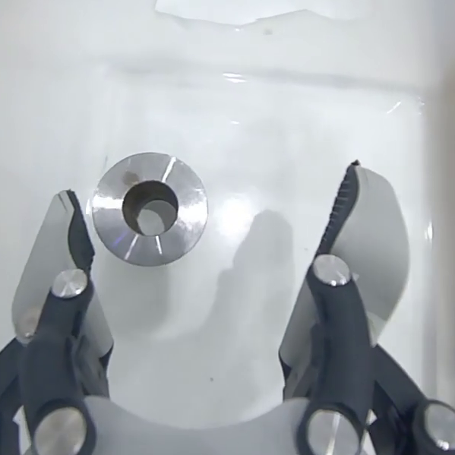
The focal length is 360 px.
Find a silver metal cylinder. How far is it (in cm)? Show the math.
Pixel: (150, 206)
Opposite edges: (100, 237), (200, 181)
Size in pixels = sqrt((200 - 100)^2 + (237 - 181)^2) = 115 px
True size: about 3.7 cm
Distance from the camera = focal length * true size / size in pixels = 360 * 3.7 / 115 = 11.6 cm
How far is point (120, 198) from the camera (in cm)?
11.9
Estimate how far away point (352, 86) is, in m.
0.185
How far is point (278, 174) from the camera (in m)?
0.176
